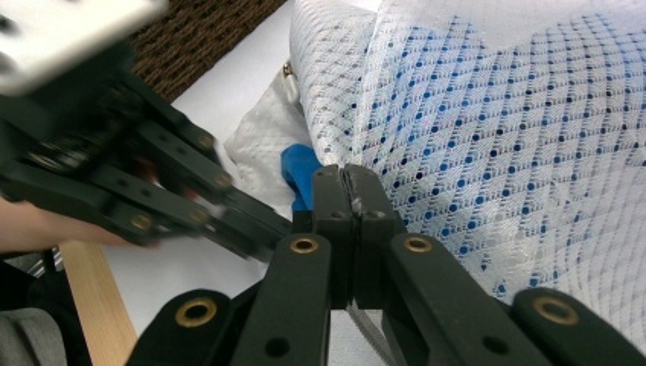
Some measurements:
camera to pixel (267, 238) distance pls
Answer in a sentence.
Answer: The depth at pixel (267, 238) is 159 mm.
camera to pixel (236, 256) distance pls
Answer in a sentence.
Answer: The depth at pixel (236, 256) is 213 mm.
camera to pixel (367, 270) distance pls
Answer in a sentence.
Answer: The depth at pixel (367, 270) is 81 mm.
